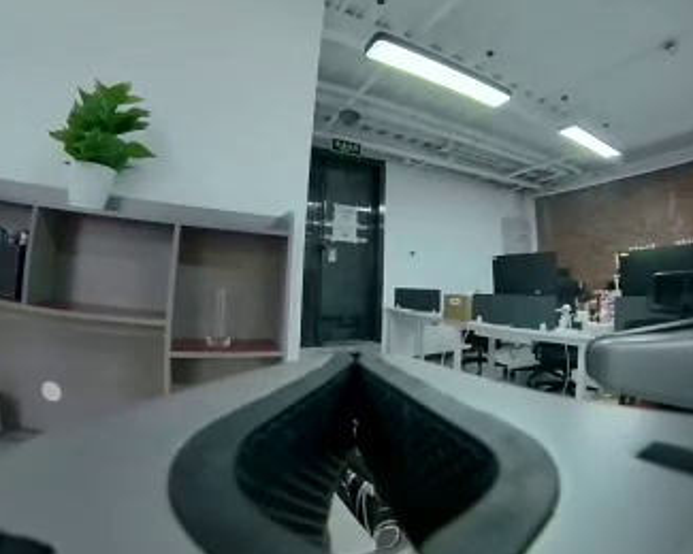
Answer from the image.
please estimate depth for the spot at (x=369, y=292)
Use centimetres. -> About 411.9 cm
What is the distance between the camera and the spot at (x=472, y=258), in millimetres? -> About 4590 mm
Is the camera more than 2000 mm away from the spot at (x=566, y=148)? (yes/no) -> Yes
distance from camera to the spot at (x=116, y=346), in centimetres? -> About 68.6 cm
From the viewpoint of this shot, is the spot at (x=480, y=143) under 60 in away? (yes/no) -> No
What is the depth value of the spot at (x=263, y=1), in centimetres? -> About 77.1 cm
